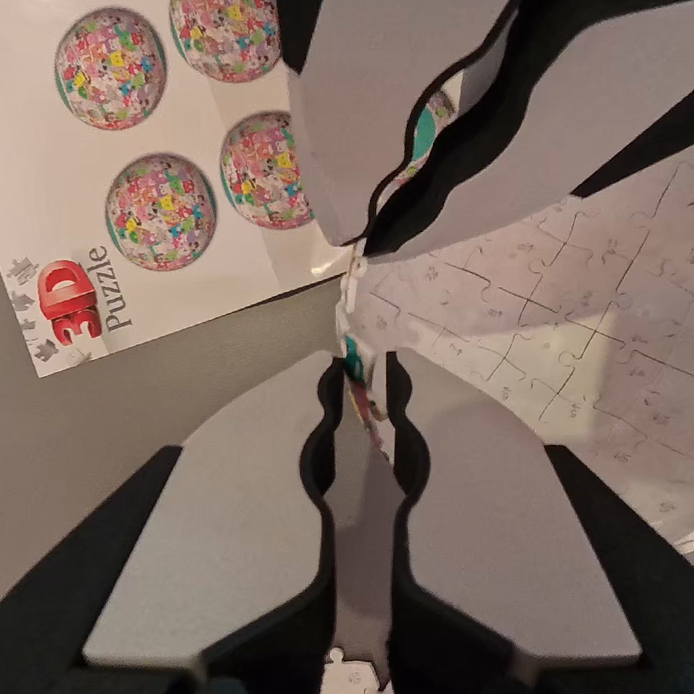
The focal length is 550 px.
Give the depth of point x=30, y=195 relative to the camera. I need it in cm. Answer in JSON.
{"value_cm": 23}

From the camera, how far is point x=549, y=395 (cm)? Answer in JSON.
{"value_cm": 20}

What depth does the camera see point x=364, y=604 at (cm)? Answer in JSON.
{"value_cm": 22}

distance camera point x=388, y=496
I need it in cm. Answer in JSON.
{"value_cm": 22}

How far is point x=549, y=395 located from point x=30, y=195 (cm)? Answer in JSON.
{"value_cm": 22}

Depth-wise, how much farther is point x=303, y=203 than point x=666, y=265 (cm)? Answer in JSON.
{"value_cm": 4}

